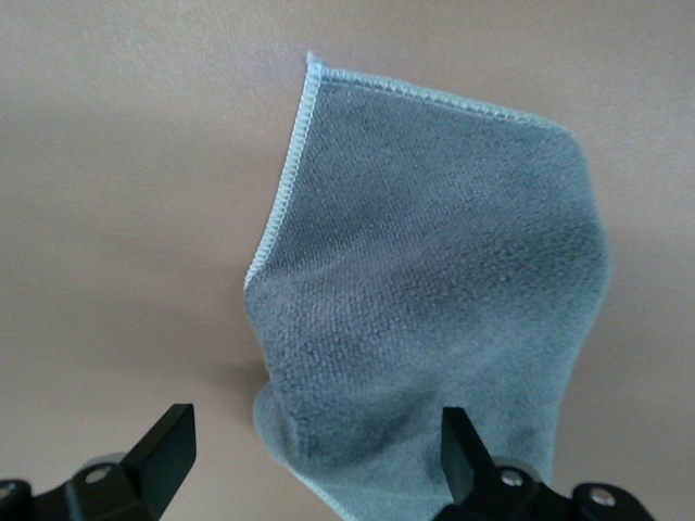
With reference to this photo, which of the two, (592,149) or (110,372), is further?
(110,372)

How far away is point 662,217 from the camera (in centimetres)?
17.4

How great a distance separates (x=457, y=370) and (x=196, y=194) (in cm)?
12.8

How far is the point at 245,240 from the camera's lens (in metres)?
0.180

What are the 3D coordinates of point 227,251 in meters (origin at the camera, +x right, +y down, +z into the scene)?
(-0.053, -0.005, 0.182)

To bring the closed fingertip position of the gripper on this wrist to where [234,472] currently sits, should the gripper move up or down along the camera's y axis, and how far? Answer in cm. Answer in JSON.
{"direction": "down", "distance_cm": 4.9}

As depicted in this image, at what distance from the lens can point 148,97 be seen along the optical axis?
164 millimetres

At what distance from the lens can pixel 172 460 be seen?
0.130 meters

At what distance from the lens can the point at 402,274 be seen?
164 millimetres

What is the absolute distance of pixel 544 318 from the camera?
16.2 cm

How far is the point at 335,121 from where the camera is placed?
165mm

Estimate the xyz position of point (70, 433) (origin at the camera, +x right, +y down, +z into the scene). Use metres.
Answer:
(-0.141, 0.086, 0.209)

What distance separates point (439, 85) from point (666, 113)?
9.0 cm

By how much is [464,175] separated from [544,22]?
62 mm

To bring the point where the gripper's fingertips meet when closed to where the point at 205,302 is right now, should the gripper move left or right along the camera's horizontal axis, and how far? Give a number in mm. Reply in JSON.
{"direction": "left", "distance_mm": 54}

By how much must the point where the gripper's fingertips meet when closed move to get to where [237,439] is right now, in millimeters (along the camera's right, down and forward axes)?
(-46, 29, 45)

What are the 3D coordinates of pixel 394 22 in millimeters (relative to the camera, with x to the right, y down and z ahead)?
(17, -90, 156)

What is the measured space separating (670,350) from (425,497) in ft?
0.431

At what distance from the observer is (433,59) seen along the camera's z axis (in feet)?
0.521

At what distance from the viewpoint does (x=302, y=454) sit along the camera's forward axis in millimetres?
153

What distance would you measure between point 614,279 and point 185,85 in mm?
197

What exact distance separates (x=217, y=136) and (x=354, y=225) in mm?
66

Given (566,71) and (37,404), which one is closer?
(566,71)

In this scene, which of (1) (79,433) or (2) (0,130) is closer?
(2) (0,130)

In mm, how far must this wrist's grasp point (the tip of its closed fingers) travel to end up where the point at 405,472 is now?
45
